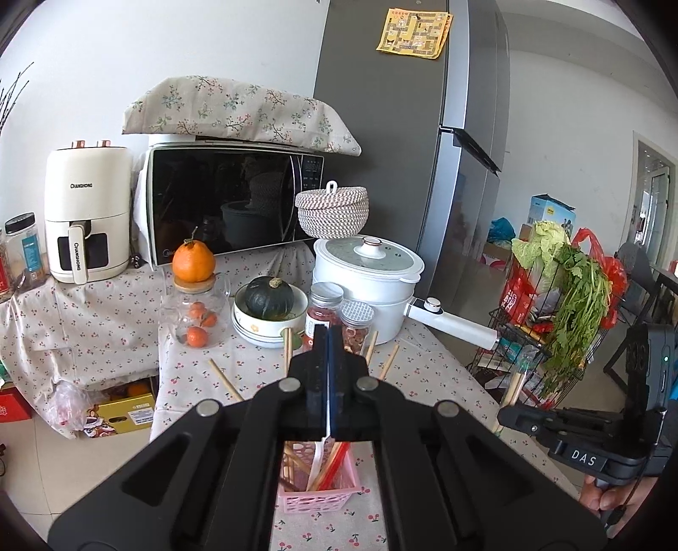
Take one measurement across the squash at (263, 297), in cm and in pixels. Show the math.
Actual size ≈ 9.8 cm
Edges: (244, 294), (293, 302)
Size in the image = sqrt((293 - 244)^2 + (302 - 294)^2) = 50 px
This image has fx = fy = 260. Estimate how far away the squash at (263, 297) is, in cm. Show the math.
Depth = focal length * actual size / size in the image = 260 * 9.8 / 50 = 51.0 cm
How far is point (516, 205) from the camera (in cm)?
218.0
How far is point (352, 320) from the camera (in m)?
0.42
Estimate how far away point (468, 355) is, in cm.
92.5
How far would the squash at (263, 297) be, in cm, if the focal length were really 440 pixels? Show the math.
Depth = focal length * actual size / size in the image = 440 * 9.8 / 50 = 86.2 cm
